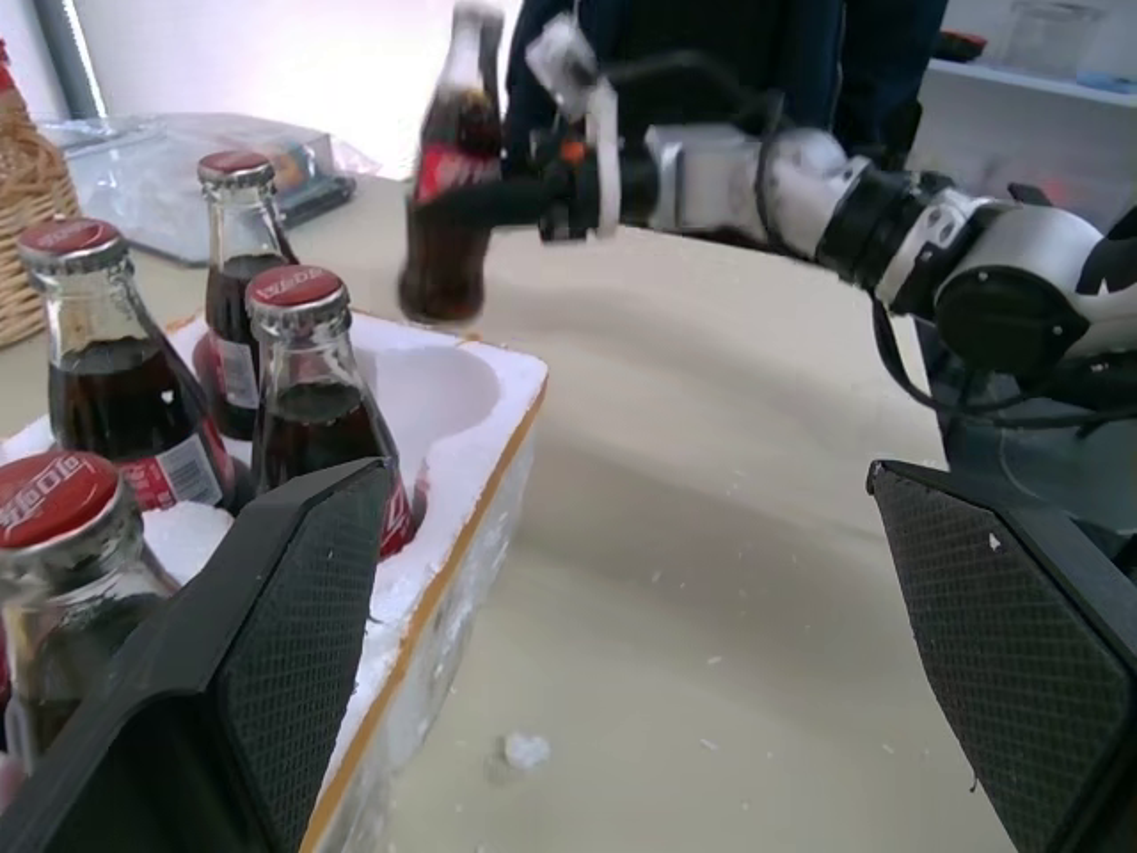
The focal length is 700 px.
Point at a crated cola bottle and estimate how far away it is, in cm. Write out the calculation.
Position in the image: (423, 301)
Edges: (420, 159), (499, 169)
Apparent size = √((499 − 420)² + (169 − 159)²) = 80 px
Actual size ≈ 4.1 cm
Distance from the camera = focal length × actual size ÷ apparent size = 700 × 4.1 ÷ 80 = 35.9 cm
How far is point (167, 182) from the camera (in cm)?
59.6
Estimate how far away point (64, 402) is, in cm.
23.0
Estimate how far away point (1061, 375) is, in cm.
32.3
